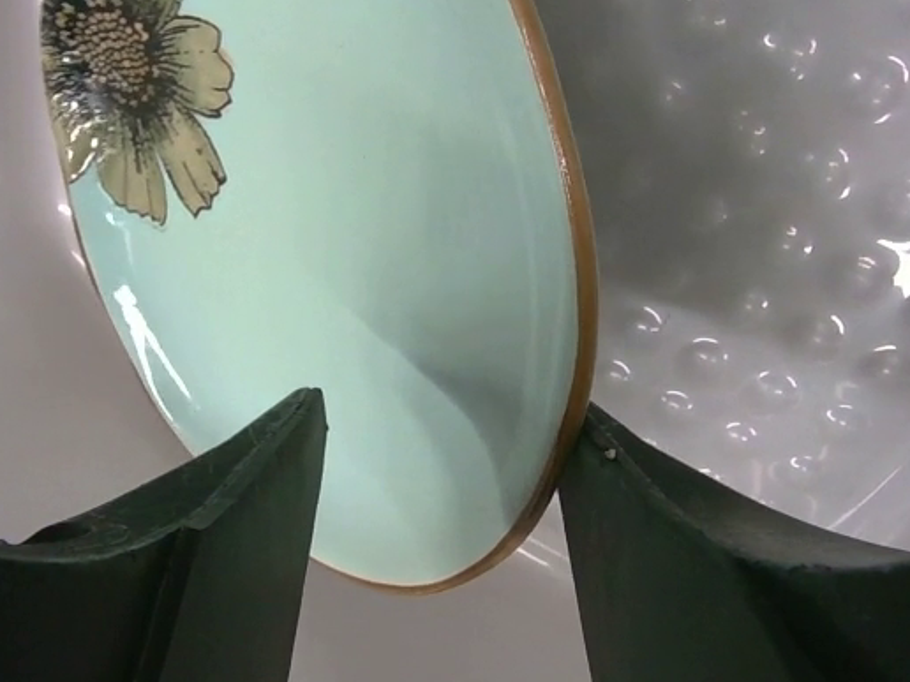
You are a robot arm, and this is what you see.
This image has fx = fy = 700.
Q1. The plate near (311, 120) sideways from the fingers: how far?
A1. I'd say 1.1 inches to the left.

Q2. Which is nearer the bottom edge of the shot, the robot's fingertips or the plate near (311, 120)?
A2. The robot's fingertips are nearer the bottom of the shot than the plate near (311, 120).

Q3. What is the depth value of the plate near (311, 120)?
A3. Looks like 6.3 inches.

